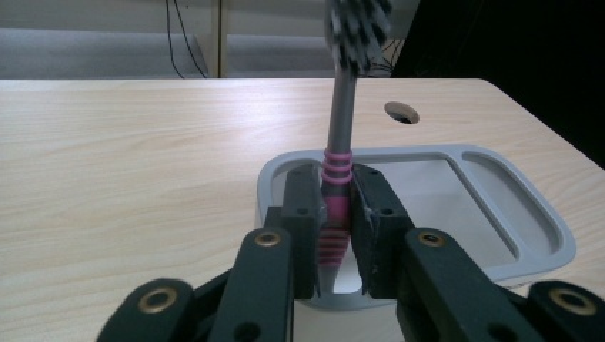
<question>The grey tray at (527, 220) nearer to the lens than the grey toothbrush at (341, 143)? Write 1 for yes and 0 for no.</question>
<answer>0</answer>
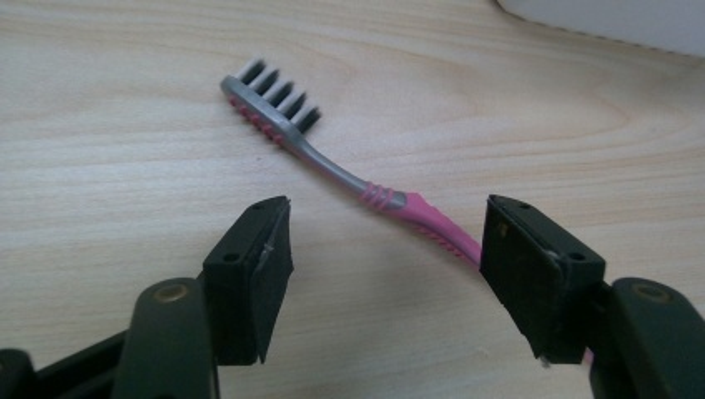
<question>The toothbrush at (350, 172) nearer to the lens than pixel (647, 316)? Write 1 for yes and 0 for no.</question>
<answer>0</answer>
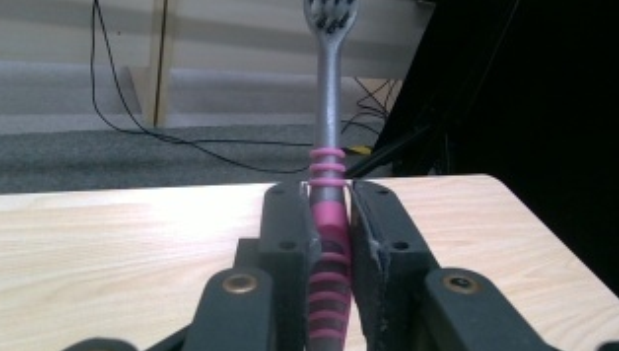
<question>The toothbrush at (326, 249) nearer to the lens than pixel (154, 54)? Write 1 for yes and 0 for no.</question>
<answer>1</answer>
